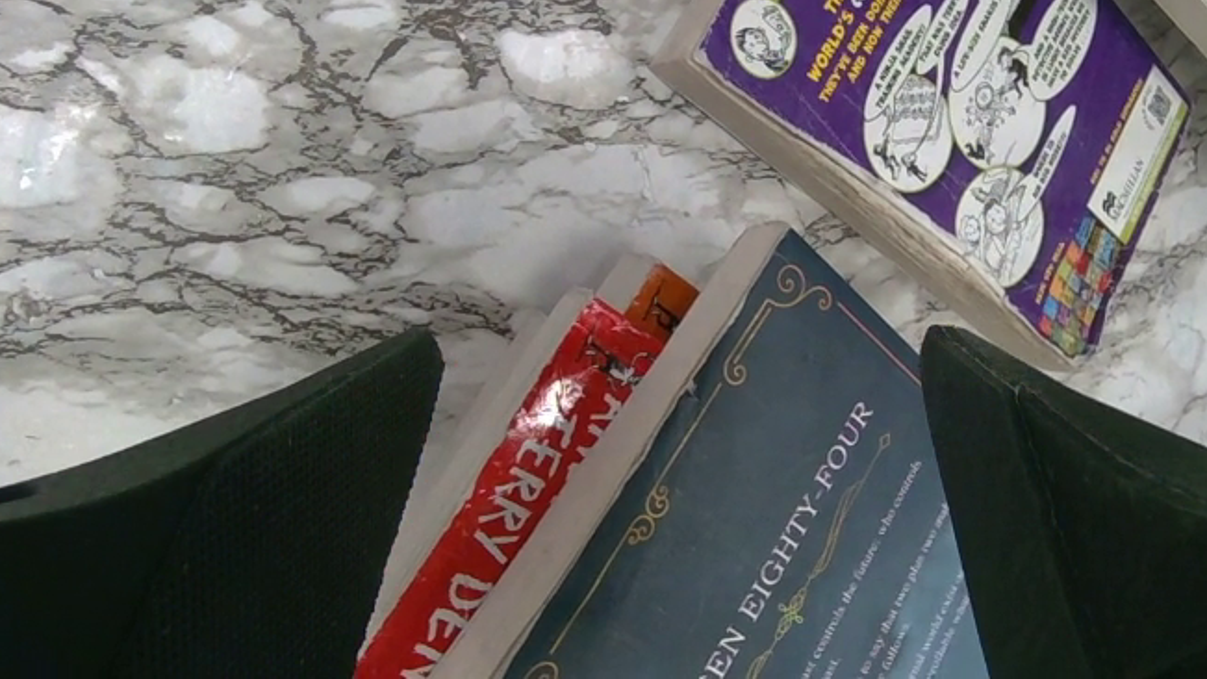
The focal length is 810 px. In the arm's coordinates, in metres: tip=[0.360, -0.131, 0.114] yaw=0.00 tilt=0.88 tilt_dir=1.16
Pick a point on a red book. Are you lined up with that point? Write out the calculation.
Red book: at (603, 355)
Spot straight below the gripper: (609, 311)
Offset right in the image ≈ -0.002 m
Offset up in the image ≈ -0.010 m
Image right, in the arm's axes = (cos(yaw), sin(yaw)) = (cos(0.00), sin(0.00)) = (1.000, 0.000)
Image up, in the arm's axes = (-sin(yaw), cos(yaw)) = (0.000, 1.000)
Move = offset right · image right + offset up · image up = -0.002 · (1.000, 0.000) + (-0.010) · (0.000, 1.000) = (-0.002, -0.010) m
New position = tip + move = (0.360, -0.131) + (-0.002, -0.010) = (0.358, -0.141) m
Distance to move = √((-0.002)² + (-0.010)²) = 0.010 m
Lined up (within 0.02 m)? 0.010 < 0.02, so yes
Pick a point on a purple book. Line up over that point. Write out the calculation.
Purple book: at (920, 30)
Spot straight below the gripper: (609, 311)
Offset right in the image ≈ 0.118 m
Offset up in the image ≈ 0.077 m
Image right, in the arm's axes = (cos(yaw), sin(yaw)) = (cos(0.00), sin(0.00)) = (1.000, 0.000)
Image up, in the arm's axes = (-sin(yaw), cos(yaw)) = (0.000, 1.000)
Move = offset right · image right + offset up · image up = 0.118 · (1.000, 0.000) + 0.077 · (0.000, 1.000) = (0.118, 0.077) m
New position = tip + move = (0.360, -0.131) + (0.118, 0.077) = (0.478, -0.054) m
Distance to move = √(0.118² + 0.077²) = 0.141 m
Lined up already (within 0.02 m)? 0.141 ≥ 0.02, so no
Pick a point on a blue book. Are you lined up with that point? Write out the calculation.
Blue book: at (766, 566)
Spot straight below the gripper: (609, 311)
Offset right in the image ≈ 0.031 m
Offset up in the image ≈ -0.060 m
Image right, in the arm's axes = (cos(yaw), sin(yaw)) = (cos(0.00), sin(0.00)) = (1.000, 0.000)
Image up, in the arm's axes = (-sin(yaw), cos(yaw)) = (0.000, 1.000)
Move = offset right · image right + offset up · image up = 0.031 · (1.000, 0.000) + (-0.060) · (0.000, 1.000) = (0.031, -0.060) m
New position = tip + move = (0.360, -0.131) + (0.031, -0.060) = (0.391, -0.191) m
Distance to move = √(0.031² + (-0.060)²) = 0.068 m
Lined up (within 0.02 m)? 0.068 ≥ 0.02, so no
